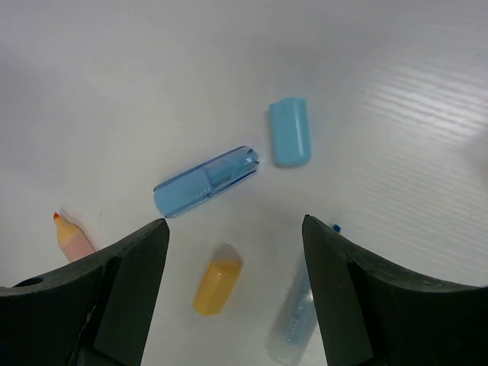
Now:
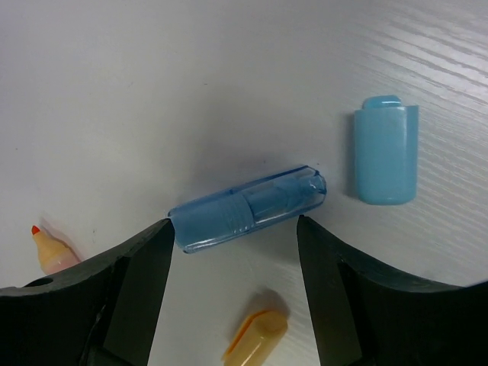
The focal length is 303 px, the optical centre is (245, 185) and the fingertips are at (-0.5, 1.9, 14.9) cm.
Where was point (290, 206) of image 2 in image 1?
[234, 174]
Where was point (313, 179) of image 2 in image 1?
[248, 154]
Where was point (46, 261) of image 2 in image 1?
[63, 238]
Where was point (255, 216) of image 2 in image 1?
[212, 184]
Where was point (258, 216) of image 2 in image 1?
[214, 184]
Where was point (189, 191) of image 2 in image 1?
[168, 172]
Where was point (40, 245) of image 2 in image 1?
[58, 226]
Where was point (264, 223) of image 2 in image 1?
[219, 189]
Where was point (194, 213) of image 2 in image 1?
[171, 187]
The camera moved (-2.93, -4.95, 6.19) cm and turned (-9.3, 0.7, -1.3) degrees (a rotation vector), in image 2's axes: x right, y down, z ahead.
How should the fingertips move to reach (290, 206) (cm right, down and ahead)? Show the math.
Same point in image 1: (234, 174)
Lens distortion: small
With the camera's turn undone = (234, 174) rotated by (9.3, -0.7, 1.3) degrees = (231, 124)
Shift in y = 124 - 206 = -82 px
Pixels from centre = 124 - 185 = -61 px
Depth = (focal length · move down - pixels from centre · move ahead) / shift = (303 · (-4.95) - (-61) · 6.19) / (-82) = (-1499.85 - (-377.59)) / (-82) = -1122.26 / (-82) = 13.7 cm
Right of the camera = (x - centre x) · depth / focal length = (290 - 245) · 13.7 / 303 = 2.0 cm
Down from the camera = (y - centre y) · depth / focal length = (206 - 185) · 13.7 / 303 = 0.9 cm
Offset = (right, down, depth) - fingertips = (2.0, 0.9, 13.7) - (-0.5, 1.9, 14.9) = (2.5, -1.0, -1.2) cm
Between the fingers? maybe
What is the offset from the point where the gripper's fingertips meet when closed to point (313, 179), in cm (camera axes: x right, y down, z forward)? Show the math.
Same point in image 1: (248, 154)
Lens distortion: small
With the camera's turn undone = (248, 154) rotated by (9.3, -0.7, 1.3) degrees = (246, 103)
Shift in y = 103 - 179 = -76 px
Pixels from centre = 103 - 185 = -82 px
Depth = (focal length · move down - pixels from centre · move ahead) / shift = (303 · (-4.95) - (-82) · 6.19) / (-76) = (-1499.85 - (-507.58)) / (-76) = -992.27 / (-76) = 13.1 cm
Right of the camera = (x - centre x) · depth / focal length = (313 - 245) · 13.1 / 303 = 2.9 cm
Down from the camera = (y - centre y) · depth / focal length = (179 - 185) · 13.1 / 303 = -0.3 cm
Offset = (right, down, depth) - fingertips = (2.9, -0.3, 13.1) - (-0.5, 1.9, 14.9) = (3.4, -2.2, -1.8) cm
Between the fingers? no
